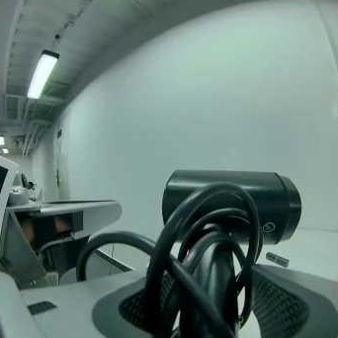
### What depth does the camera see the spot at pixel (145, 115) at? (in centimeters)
110.9 centimeters

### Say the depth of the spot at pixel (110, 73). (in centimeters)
149.2 centimeters

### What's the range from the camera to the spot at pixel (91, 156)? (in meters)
1.661 meters

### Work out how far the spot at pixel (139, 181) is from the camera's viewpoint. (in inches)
45.0 inches

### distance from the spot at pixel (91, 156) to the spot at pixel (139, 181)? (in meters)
0.853 meters

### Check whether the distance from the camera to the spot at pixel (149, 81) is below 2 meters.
yes

